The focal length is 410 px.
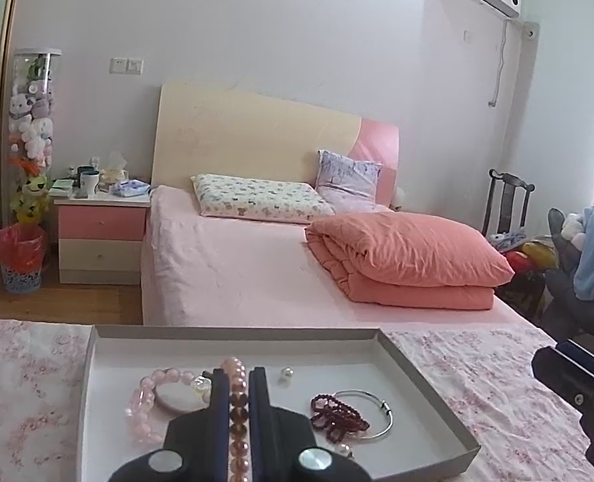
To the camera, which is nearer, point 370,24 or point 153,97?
point 153,97

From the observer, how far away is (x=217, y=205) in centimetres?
183.8

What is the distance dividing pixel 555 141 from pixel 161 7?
9.117 ft

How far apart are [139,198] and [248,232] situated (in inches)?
23.57

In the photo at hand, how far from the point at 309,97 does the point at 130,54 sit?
105.7cm

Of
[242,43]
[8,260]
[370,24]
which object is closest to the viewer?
[8,260]

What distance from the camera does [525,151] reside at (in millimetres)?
2845

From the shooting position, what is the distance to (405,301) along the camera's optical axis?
1.378 metres

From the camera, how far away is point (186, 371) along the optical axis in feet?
1.139

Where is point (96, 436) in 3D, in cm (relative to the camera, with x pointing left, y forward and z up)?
(15.7, 26.8, -15.5)

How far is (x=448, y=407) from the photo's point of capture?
359mm

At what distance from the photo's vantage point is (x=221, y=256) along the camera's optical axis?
1.464 meters

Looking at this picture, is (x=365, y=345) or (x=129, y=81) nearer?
(x=365, y=345)

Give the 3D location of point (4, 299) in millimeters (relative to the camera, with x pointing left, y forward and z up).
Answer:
(1383, 1566, -254)

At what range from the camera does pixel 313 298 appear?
52.04 inches

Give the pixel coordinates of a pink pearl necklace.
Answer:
(238, 433)

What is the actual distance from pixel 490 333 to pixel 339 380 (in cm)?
35.3

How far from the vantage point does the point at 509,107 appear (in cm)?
294.9
